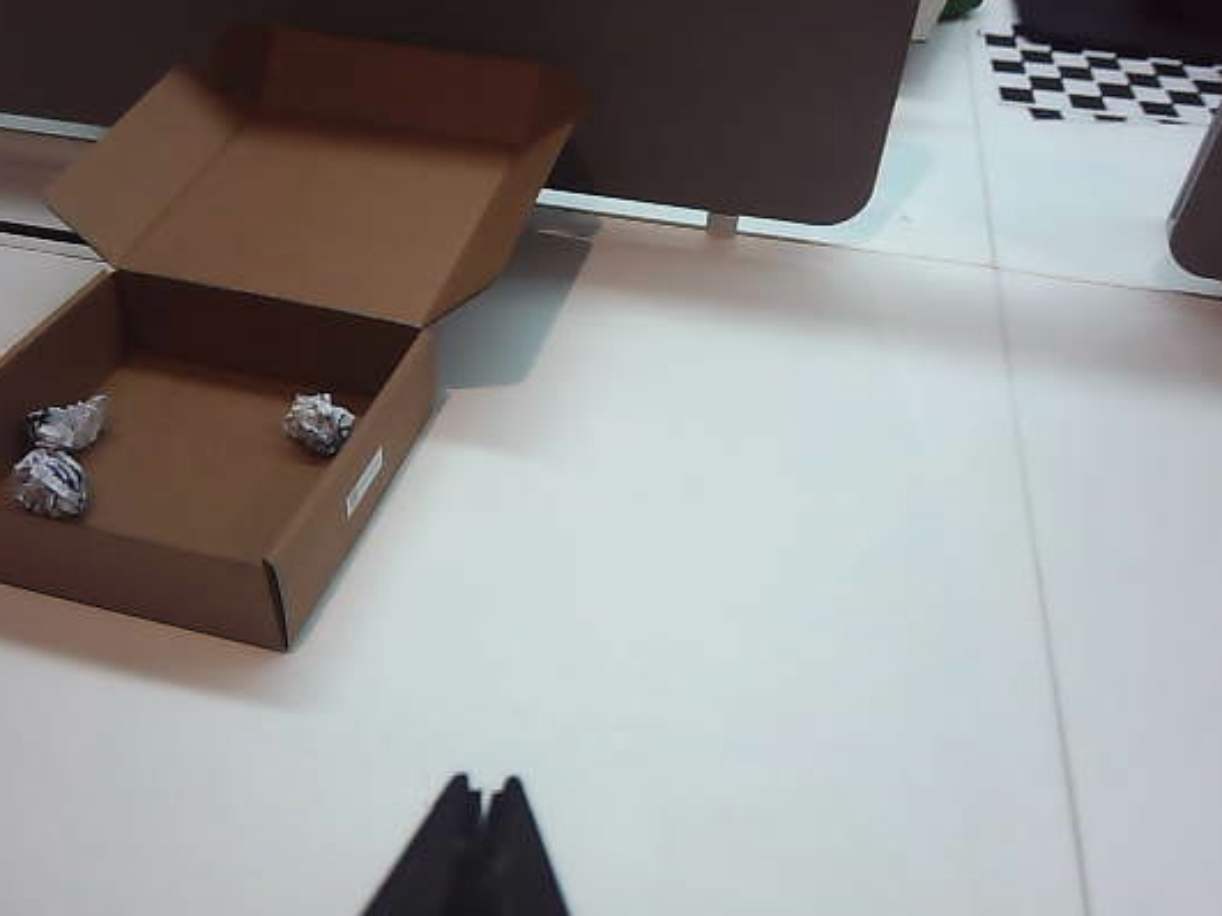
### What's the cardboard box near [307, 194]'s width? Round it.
around 10 inches

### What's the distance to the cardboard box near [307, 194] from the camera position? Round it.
around 26 inches

